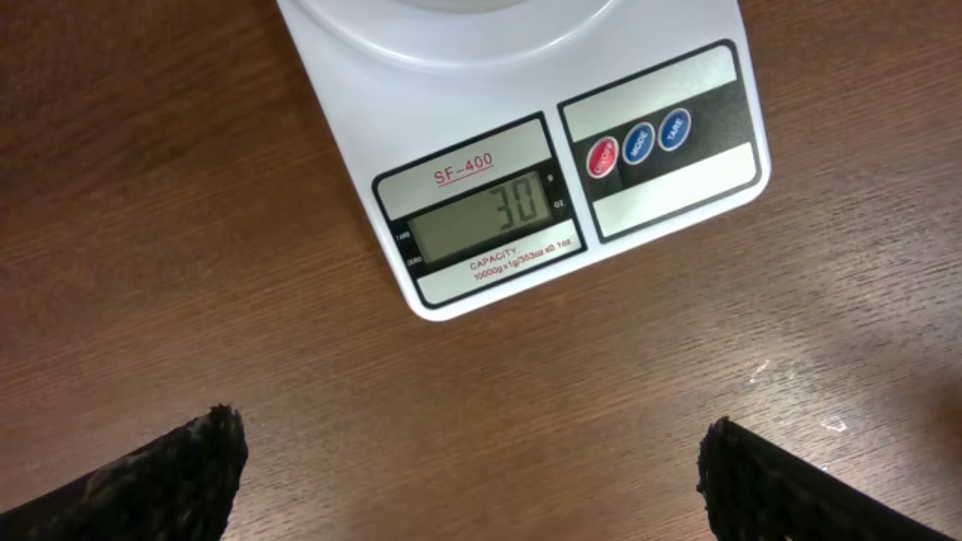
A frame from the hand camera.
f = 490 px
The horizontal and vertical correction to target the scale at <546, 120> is 24 mm to the right and 43 mm up.
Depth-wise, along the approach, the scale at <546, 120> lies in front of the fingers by 114 mm.
